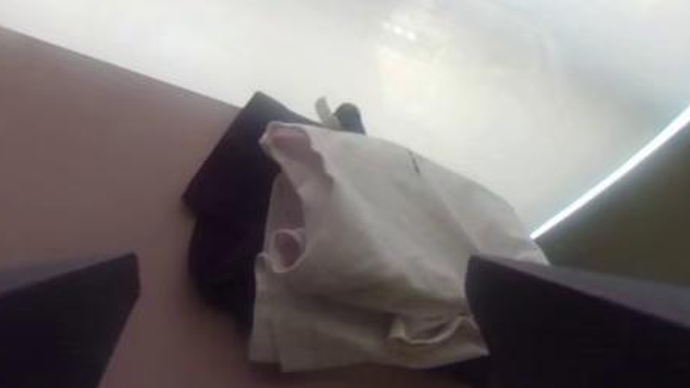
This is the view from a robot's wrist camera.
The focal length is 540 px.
- Calculate the distance from the beige cloth at (383, 236) to the point at (321, 156).
- 8.4 cm.
- how far away is the point at (468, 201) from the camera in this shot
- 53.8 cm.
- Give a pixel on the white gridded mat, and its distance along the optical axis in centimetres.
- No white gridded mat in view, so I can't say.
